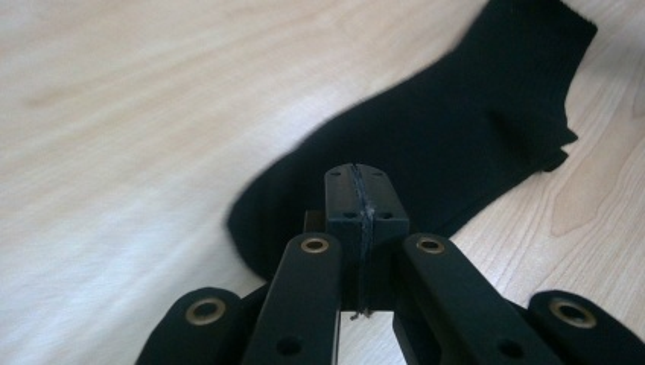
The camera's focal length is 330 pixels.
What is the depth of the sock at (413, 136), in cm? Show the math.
Real span ≈ 8.5 cm
Edges: (382, 94), (472, 215)
Span in the image = sqrt((472 - 382)^2 + (215 - 94)^2) = 151 px
Depth = focal length * real span / span in the image = 330 * 8.5 / 151 = 18.6 cm
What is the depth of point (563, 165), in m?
0.197
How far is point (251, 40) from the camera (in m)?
0.202
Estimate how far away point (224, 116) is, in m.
0.175
